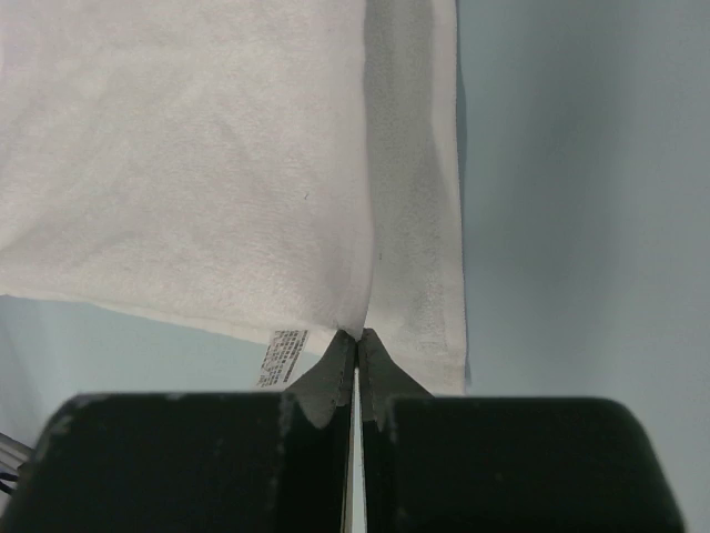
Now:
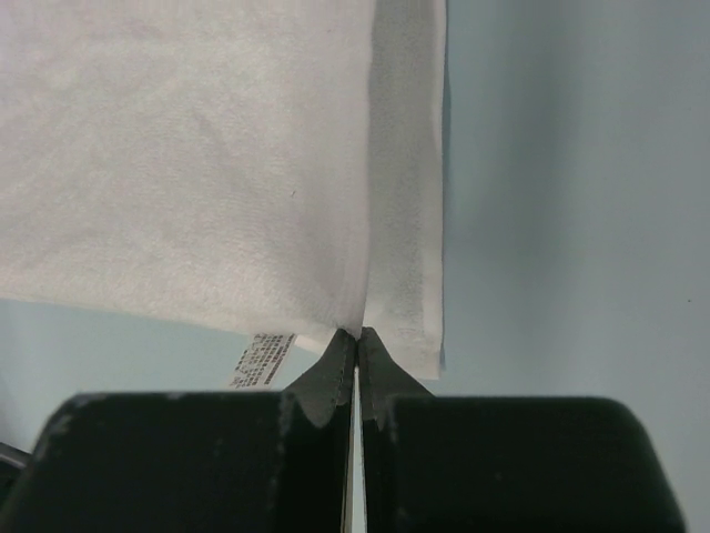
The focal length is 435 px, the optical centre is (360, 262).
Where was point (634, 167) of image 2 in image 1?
[641, 219]
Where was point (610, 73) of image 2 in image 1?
[618, 125]
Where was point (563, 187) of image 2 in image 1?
[568, 235]
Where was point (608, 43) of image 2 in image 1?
[616, 95]
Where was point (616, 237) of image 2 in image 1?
[623, 287]
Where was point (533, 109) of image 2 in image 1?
[538, 157]
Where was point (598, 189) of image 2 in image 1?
[605, 239]
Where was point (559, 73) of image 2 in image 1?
[566, 123]
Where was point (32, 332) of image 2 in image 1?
[60, 340]
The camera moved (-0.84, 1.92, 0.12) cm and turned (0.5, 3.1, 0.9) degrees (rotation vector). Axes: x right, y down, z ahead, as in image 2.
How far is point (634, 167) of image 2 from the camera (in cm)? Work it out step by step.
In image 1: (641, 219)
Lens distortion: small
With the camera's turn undone = (641, 219) rotated by (-0.5, -3.1, -0.9) degrees = (608, 220)
Disparity in y = 220 − 167 = 53 px
Pixels from centre = 220 − 262 = -42 px
Depth = (focal length × move down − pixels from centre × move ahead) ÷ disparity = (435 × 1.92 − (-42) × 0.12) ÷ 53 = (835.2 − (-5.04)) ÷ 53 = 840.24 ÷ 53 = 15.9 cm
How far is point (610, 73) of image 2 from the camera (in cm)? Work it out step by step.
In image 1: (618, 125)
Lens distortion: small
With the camera's turn undone = (618, 125) rotated by (-0.5, -3.1, -0.9) degrees = (584, 129)
Disparity in y = 129 − 73 = 56 px
Pixels from centre = 129 − 262 = -133 px
Depth = (focal length × move down − pixels from centre × move ahead) ÷ disparity = (435 × 1.92 − (-133) × 0.12) ÷ 56 = (835.2 − (-15.96)) ÷ 56 = 851.16 ÷ 56 = 15.2 cm
